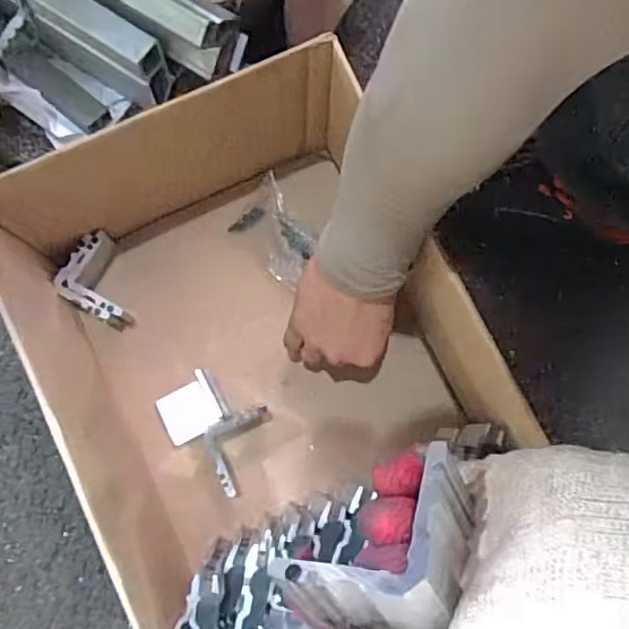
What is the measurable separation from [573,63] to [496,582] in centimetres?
18.9

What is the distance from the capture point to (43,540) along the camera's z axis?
0.59m

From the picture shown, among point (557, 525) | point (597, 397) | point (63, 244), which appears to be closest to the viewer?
point (557, 525)

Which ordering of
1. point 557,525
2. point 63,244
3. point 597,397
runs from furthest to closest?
point 597,397 → point 63,244 → point 557,525

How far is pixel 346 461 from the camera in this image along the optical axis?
59.4cm

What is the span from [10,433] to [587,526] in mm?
547

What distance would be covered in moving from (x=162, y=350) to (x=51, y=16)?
331 millimetres

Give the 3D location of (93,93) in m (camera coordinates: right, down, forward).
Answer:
(-0.227, -0.227, 0.651)

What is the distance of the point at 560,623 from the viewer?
198 millimetres

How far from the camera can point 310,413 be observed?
1.967 ft

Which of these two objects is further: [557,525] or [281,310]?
[281,310]

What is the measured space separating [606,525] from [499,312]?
457mm

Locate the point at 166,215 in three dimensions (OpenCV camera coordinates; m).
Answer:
(-0.145, -0.097, 0.624)

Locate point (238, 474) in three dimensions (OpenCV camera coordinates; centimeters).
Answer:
(-7.1, 14.8, 58.7)

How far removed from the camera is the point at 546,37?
0.752ft

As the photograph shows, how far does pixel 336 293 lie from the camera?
48.7cm

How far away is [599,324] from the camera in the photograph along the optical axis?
2.115ft

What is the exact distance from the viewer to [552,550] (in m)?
0.21

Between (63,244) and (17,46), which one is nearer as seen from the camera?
(63,244)

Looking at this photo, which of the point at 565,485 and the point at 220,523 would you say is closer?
the point at 565,485

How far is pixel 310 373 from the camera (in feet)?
1.97

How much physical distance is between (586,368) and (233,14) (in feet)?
1.57

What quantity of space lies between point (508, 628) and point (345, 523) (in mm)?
246
